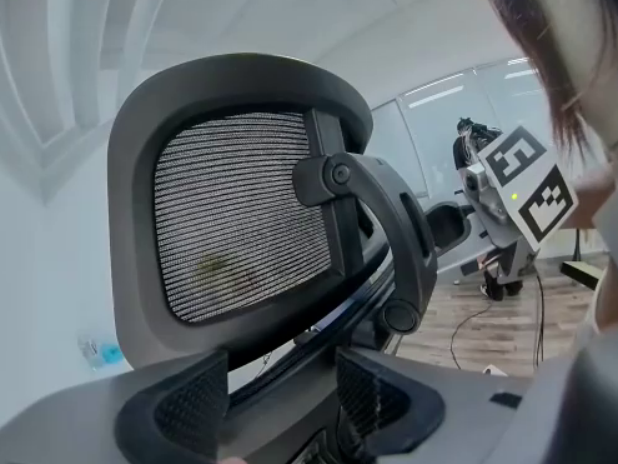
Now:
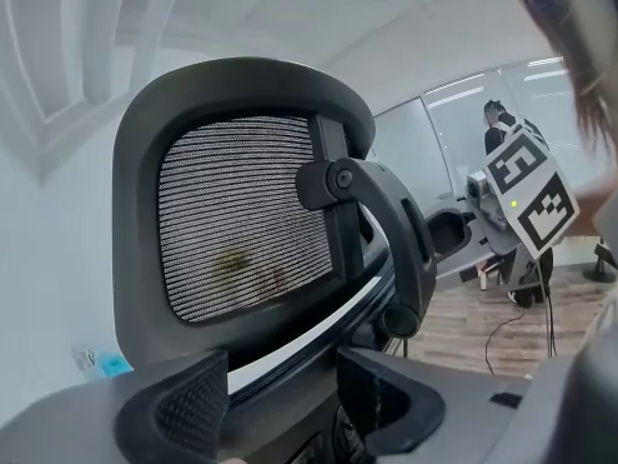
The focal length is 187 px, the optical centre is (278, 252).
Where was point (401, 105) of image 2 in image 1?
[378, 108]
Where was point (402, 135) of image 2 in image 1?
[378, 138]
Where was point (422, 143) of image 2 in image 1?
[397, 145]
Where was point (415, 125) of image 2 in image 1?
[391, 128]
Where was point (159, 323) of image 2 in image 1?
moved
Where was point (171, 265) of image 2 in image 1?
moved
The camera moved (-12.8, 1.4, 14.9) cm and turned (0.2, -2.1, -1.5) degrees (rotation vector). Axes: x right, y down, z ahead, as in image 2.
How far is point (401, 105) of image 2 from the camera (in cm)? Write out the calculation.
In image 1: (378, 108)
Lens distortion: too large to triangulate
Depth ~ 168.9 cm
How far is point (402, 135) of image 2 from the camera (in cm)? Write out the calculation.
In image 1: (378, 138)
Lens distortion: too large to triangulate
Depth ~ 184.6 cm
